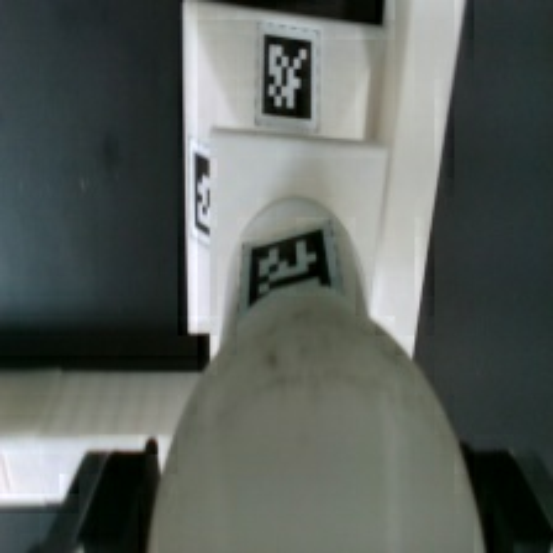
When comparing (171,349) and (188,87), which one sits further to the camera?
(171,349)

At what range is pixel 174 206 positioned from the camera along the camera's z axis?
0.610ft

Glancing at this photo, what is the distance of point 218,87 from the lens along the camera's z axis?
0.526 ft

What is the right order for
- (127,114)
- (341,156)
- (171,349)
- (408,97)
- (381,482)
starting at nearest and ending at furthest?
1. (381,482)
2. (341,156)
3. (408,97)
4. (127,114)
5. (171,349)

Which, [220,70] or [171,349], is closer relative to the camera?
[220,70]

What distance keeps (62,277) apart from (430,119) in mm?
172

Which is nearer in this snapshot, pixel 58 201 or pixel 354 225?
pixel 354 225

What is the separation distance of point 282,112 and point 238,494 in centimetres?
11.8

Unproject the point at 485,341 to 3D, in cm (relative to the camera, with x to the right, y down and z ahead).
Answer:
(11.5, 2.2, 22.0)

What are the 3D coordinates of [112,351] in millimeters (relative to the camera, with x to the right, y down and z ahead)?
(-87, 23, 201)

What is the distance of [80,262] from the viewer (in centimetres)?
18.9

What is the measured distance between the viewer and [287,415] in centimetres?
6.4

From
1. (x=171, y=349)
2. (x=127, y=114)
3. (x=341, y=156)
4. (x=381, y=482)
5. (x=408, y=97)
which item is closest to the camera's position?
(x=381, y=482)

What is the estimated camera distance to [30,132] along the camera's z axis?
17.2cm

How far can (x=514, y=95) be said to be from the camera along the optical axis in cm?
18.8

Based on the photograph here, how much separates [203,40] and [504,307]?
0.18m

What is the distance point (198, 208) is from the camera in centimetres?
17.4

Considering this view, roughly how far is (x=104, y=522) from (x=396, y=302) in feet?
0.42

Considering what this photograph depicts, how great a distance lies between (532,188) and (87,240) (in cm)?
22.2

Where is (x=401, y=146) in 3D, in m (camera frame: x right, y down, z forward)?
(0.048, -0.028, 0.157)

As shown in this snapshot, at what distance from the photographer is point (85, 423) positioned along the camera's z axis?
183 millimetres

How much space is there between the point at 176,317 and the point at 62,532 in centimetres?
12.2

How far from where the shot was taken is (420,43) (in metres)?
0.15
